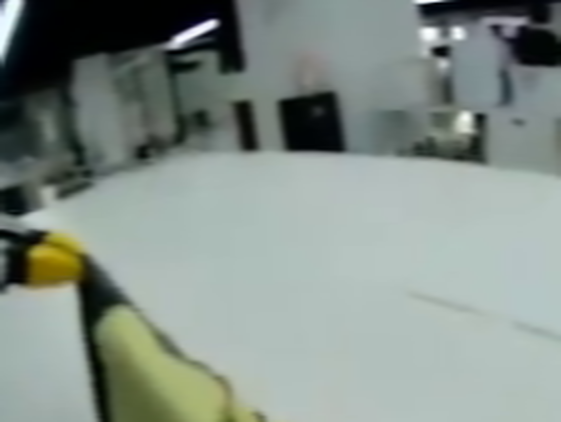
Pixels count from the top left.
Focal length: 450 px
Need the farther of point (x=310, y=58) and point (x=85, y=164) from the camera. point (x=85, y=164)
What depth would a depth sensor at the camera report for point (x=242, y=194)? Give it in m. about 1.1 m
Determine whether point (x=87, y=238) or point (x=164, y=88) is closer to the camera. point (x=87, y=238)
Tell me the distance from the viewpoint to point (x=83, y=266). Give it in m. about 0.3 m
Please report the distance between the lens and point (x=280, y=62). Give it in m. about 3.2 m
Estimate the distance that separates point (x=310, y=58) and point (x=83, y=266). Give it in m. about 2.9 m
